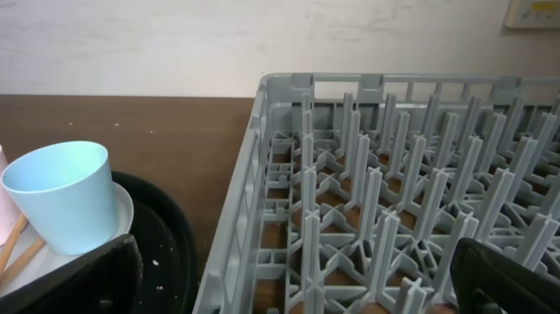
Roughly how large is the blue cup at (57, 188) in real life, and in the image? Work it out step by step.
Physical span ≈ 10.1 cm
Edges: (50, 146), (69, 255)
Span in pixels = √((69 − 50)² + (255 − 146)²) = 111 px
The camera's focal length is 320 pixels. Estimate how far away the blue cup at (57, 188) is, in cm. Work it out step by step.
Depth = focal length × physical span / span in pixels = 320 × 10.1 / 111 = 29.1 cm
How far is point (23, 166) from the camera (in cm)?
27.6
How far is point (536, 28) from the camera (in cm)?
54.8
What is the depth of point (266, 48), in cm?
58.7
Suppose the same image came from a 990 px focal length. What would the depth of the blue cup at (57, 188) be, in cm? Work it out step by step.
Depth = focal length × physical span / span in pixels = 990 × 10.1 / 111 = 90.1 cm
